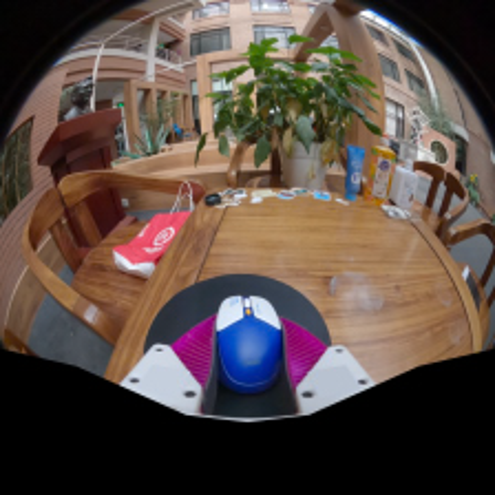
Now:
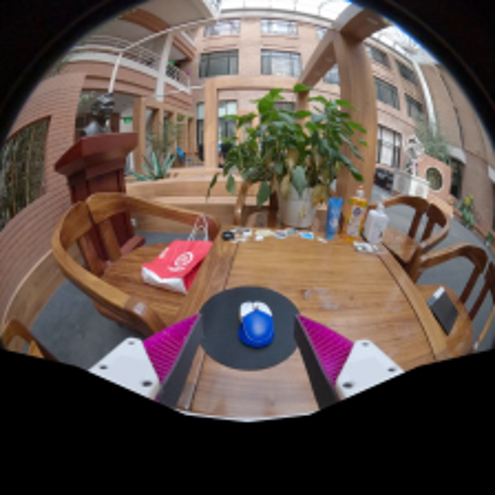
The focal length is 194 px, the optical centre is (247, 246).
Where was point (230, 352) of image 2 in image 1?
hidden
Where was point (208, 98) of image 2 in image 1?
[201, 72]
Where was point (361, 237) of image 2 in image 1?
[388, 200]
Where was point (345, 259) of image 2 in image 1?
[377, 227]
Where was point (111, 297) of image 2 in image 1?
[62, 297]
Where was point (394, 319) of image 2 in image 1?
[446, 316]
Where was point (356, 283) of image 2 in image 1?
[399, 263]
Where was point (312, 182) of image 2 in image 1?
[320, 137]
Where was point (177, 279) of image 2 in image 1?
[149, 264]
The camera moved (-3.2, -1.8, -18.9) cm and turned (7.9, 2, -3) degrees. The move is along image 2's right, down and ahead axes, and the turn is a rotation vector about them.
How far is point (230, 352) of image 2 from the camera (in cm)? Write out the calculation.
In image 1: hidden, so can't triangulate
Estimated depth ≈ 30.3 cm
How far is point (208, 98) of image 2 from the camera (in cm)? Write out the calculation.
In image 1: (201, 72)
Lens distortion: too large to triangulate
Estimated depth ≈ 338.5 cm
